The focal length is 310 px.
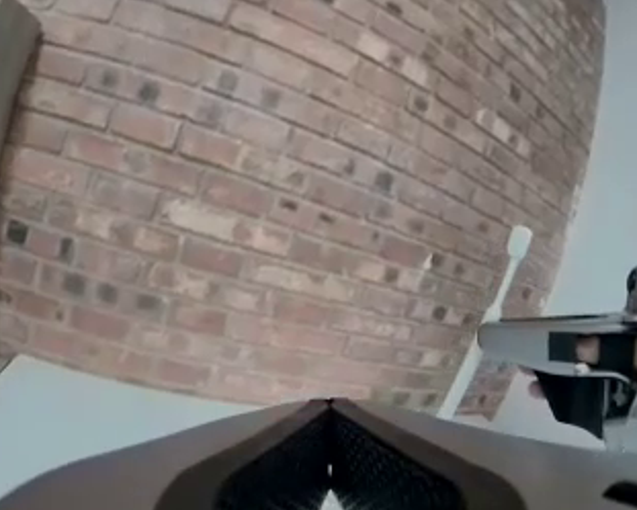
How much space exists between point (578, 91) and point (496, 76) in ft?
1.308

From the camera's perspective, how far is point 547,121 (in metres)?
0.690

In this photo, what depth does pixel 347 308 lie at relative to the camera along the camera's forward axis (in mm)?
619

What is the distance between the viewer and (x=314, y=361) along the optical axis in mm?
624

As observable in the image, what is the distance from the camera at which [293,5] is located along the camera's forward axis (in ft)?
1.503

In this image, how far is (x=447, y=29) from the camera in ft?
1.804

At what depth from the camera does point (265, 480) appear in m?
0.065

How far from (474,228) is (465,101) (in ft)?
0.954

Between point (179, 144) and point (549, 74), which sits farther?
point (549, 74)

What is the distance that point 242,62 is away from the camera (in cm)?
46.0

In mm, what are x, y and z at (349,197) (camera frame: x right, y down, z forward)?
(57, -108, 570)

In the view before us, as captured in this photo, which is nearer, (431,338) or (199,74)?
(199,74)

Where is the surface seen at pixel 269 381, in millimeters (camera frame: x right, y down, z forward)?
(-101, 260, 603)

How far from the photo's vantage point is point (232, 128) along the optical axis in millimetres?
481

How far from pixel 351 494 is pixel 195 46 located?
58.3cm

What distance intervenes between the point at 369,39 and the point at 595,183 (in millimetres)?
831

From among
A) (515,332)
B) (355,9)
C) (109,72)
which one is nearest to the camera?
(515,332)

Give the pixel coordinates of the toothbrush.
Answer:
[517,244]
